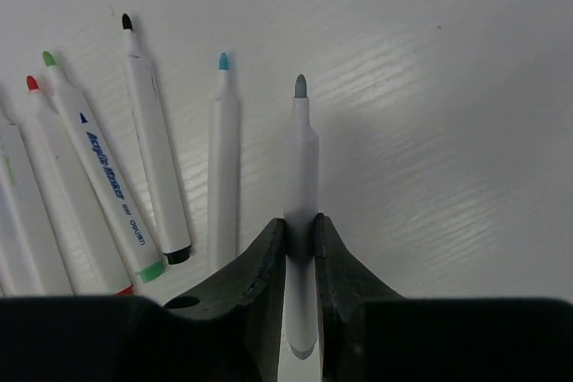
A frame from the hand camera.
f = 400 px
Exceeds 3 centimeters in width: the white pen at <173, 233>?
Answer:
no
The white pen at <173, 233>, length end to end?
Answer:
11 centimeters
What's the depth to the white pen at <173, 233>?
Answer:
18 centimeters
